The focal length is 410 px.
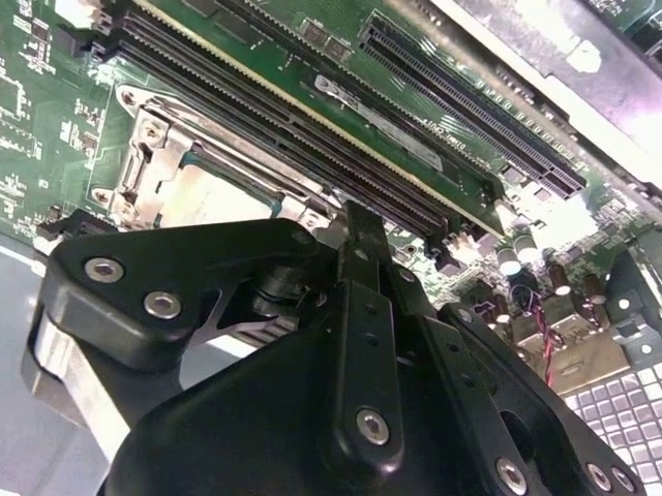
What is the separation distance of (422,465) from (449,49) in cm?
6.6

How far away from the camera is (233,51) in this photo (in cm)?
10.5

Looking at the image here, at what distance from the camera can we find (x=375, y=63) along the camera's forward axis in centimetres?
13.1

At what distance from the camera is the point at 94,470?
0.180m

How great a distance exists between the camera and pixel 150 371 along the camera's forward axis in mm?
70

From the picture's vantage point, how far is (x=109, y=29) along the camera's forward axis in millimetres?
122

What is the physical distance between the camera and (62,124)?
163 millimetres

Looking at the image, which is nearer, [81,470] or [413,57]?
[413,57]

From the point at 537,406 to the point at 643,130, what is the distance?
2.41 inches

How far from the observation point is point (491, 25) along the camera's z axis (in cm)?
5.7

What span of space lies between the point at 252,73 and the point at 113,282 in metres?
0.064

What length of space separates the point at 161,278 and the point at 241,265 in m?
0.022

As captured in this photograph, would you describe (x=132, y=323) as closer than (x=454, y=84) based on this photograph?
Yes

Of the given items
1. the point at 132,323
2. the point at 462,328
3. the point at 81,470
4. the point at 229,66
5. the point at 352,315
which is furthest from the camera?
the point at 81,470

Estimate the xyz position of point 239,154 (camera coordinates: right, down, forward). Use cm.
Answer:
(-3.5, -3.5, 15.7)

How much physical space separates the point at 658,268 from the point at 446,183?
9.2 cm

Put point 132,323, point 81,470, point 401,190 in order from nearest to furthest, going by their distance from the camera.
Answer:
point 132,323, point 401,190, point 81,470

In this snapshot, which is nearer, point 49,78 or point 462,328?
point 462,328

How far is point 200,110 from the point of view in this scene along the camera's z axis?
149 millimetres

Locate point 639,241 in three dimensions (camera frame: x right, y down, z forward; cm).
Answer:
(12.3, -0.2, 16.0)

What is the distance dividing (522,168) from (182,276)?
0.378 feet

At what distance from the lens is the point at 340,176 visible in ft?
0.516

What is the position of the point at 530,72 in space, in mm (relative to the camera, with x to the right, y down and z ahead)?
(30, -26, 61)
